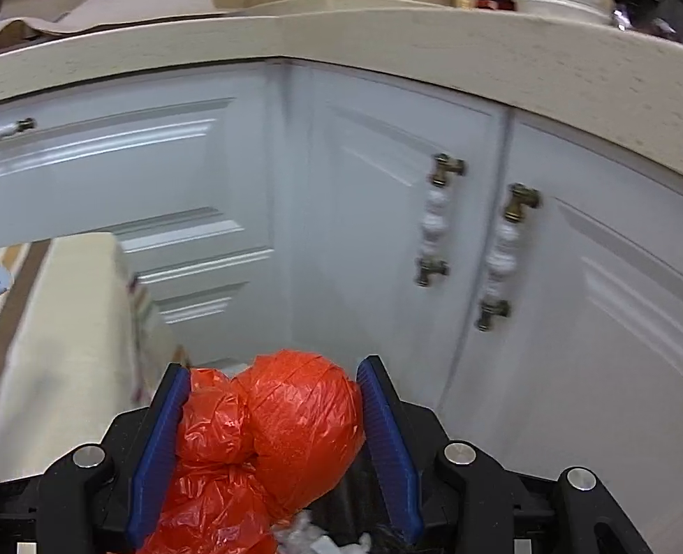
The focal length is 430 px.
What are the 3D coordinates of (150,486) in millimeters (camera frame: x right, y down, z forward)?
(-35, 41, 69)

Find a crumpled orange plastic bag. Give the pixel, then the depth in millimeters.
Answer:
(267, 441), 100 millimeters

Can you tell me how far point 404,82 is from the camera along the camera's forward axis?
0.36 meters

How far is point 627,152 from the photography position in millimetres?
201

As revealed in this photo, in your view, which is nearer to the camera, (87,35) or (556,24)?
(556,24)

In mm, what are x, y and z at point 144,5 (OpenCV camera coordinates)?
(-302, -446, 541)

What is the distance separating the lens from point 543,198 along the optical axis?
0.893ft

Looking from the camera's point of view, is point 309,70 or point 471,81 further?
point 309,70

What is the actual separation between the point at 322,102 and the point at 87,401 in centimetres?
44.8

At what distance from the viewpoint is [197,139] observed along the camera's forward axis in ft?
1.86

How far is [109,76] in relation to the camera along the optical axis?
0.45m

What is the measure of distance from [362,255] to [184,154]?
294 millimetres

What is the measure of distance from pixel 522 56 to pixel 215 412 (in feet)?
0.82

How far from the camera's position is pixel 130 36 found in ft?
1.40

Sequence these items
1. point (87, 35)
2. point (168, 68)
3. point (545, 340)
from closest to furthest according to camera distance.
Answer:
point (545, 340), point (87, 35), point (168, 68)

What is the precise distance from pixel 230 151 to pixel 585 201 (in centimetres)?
50.2

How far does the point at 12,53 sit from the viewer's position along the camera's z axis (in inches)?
13.99

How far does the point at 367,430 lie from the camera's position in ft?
0.35
